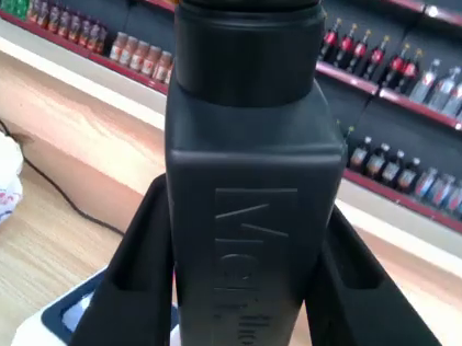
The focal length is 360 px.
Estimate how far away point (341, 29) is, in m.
1.73
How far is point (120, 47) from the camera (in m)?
2.04
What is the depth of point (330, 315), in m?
0.08
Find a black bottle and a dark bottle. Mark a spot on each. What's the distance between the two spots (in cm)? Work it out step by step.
Black bottle: pixel (361, 151), depth ≈ 181.5 cm
Dark bottle: pixel (410, 71), depth ≈ 167.2 cm
Difference in the image plane ≈ 39.7 cm
Depth difference = 181.5 - 167.2 = 14.3 cm
Distance = √(difference in the image plane² + depth difference²) = √(39.7² + 14.3²) = 42.2 cm
